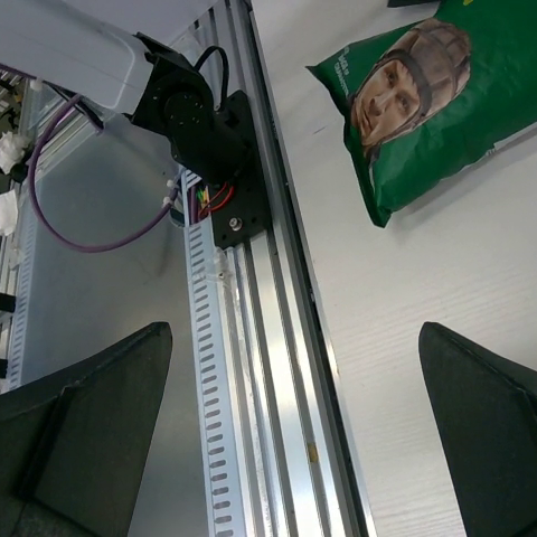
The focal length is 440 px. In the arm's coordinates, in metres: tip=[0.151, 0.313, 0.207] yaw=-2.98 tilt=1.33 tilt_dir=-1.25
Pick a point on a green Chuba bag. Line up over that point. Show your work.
Green Chuba bag: pixel (430, 92)
Going straight down, the gripper lands at: (447, 397)
Offset right in the picture ≈ 0.035 m (as if seen from straight overhead; perspective puts the point's pixel left of the landing spot)
Offset up in the picture ≈ 0.196 m
Picture right, in the arm's axes = (cos(yaw), sin(yaw)) = (cos(-2.98), sin(-2.98)) = (-0.987, -0.161)
Picture up, in the arm's axes = (-sin(yaw), cos(yaw)) = (0.161, -0.987)
Move = offset right × picture right + offset up × picture up = 0.035 × (-0.987, -0.161) + 0.196 × (0.161, -0.987) = (-0.003, -0.199) m
New position = tip + move = (0.151, 0.313) + (-0.003, -0.199) = (0.148, 0.114) m
Distance to move = √((-0.003)² + (-0.199)²) = 0.199 m
Already lined up (within 0.02 m)? 0.199 ≥ 0.02, so no
